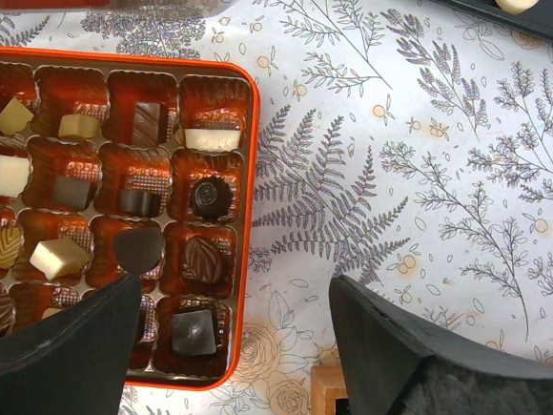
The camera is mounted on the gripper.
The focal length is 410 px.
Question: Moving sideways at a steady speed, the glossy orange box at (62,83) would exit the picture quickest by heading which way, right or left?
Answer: left

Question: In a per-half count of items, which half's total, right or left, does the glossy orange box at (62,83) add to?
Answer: left

